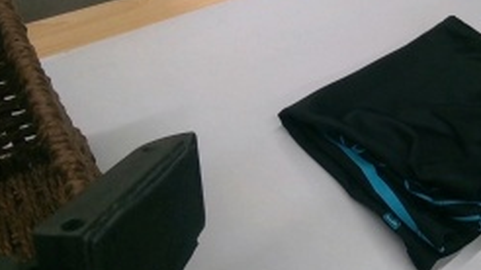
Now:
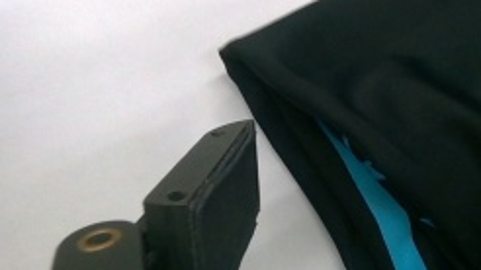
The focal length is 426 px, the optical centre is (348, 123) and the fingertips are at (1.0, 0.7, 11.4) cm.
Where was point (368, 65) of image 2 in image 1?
[348, 110]
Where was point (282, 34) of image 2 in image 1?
[310, 101]
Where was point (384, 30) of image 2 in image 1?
[355, 96]
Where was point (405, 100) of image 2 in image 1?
[366, 120]
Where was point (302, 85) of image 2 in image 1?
[320, 120]
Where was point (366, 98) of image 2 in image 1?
[350, 119]
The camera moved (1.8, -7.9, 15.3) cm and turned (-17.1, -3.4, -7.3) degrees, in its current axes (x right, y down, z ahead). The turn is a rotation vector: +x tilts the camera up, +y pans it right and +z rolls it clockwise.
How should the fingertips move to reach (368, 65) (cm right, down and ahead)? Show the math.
In image 1: (348, 110)
Lens distortion: small
Without the rotation = (348, 110) rotated by (17.1, 3.4, 7.3) degrees = (384, -20)
Parallax in y = -20 - 65 = -85 px
Pixels from centre = -20 - 123 = -143 px
Depth = (focal length * move down - pixels from centre * move ahead) / parallax = (426 * (-7.9) - (-143) * 15.3) / (-85) = (-3365.4 - (-2187.9)) / (-85) = -1177.5 / (-85) = 13.9 cm
Right of the camera = (x - centre x) * depth / focal length = (368 - 348) * 13.9 / 426 = 0.7 cm
Down from the camera = (y - centre y) * depth / focal length = (65 - 123) * 13.9 / 426 = -1.9 cm
Offset = (right, down, depth) - fingertips = (0.7, -1.9, 13.9) - (1.0, 0.7, 11.4) = (-0.3, -2.6, 2.5) cm
Would closing now pinch that exact spot? no
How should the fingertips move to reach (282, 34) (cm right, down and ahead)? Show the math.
In image 1: (310, 101)
Lens distortion: small
Without the rotation = (310, 101) rotated by (17.1, 3.4, 7.3) degrees = (346, -35)
Parallax in y = -35 - 34 = -69 px
Pixels from centre = -35 - 123 = -158 px
Depth = (focal length * move down - pixels from centre * move ahead) / parallax = (426 * (-7.9) - (-158) * 15.3) / (-69) = (-3365.4 - (-2417.4)) / (-69) = -948 / (-69) = 13.7 cm
Right of the camera = (x - centre x) * depth / focal length = (282 - 348) * 13.7 / 426 = -2.1 cm
Down from the camera = (y - centre y) * depth / focal length = (34 - 123) * 13.7 / 426 = -2.9 cm
Offset = (right, down, depth) - fingertips = (-2.1, -2.9, 13.7) - (1.0, 0.7, 11.4) = (-3.1, -3.6, 2.3) cm
Would closing now pinch that exact spot? no
